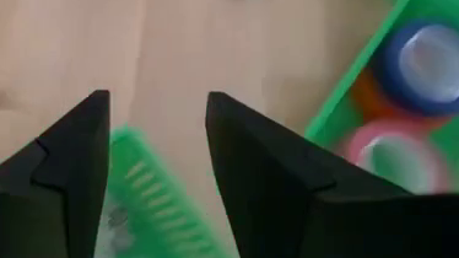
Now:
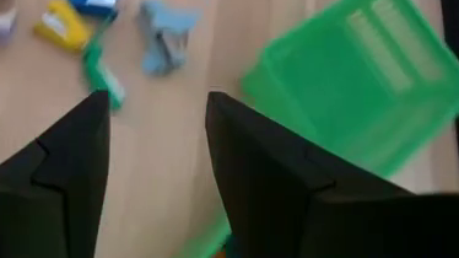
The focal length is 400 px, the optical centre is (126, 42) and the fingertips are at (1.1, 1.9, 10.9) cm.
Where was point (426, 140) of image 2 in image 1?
out of view
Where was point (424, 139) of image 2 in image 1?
out of view
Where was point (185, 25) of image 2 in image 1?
out of view
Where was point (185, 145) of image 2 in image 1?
[311, 18]
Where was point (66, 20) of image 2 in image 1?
out of view
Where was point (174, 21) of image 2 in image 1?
out of view
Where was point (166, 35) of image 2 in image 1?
out of view
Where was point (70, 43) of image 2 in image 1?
out of view
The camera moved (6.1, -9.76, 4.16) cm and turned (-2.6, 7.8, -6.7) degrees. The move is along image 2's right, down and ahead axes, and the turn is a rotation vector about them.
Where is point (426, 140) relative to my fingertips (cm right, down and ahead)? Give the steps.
Same point in image 1: out of view, so can't triangulate
Depth ~ 27.8 cm
Right of the camera ~ 21.2 cm
Down from the camera ~ 6.9 cm
From the fingertips = (right, down, depth) - fingertips = (21.2, 6.9, 27.8) - (1.1, 1.9, 10.9) = (20.1, 5.0, 16.9) cm
Is that point where the fingertips would close? no
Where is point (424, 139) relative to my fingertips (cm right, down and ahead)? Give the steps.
Same point in image 1: out of view, so can't triangulate
Depth ~ 27.7 cm
Right of the camera ~ 20.9 cm
Down from the camera ~ 6.8 cm
From the fingertips = (right, down, depth) - fingertips = (20.9, 6.8, 27.7) - (1.1, 1.9, 10.9) = (19.8, 4.9, 16.8) cm
Is that point where the fingertips would close? no
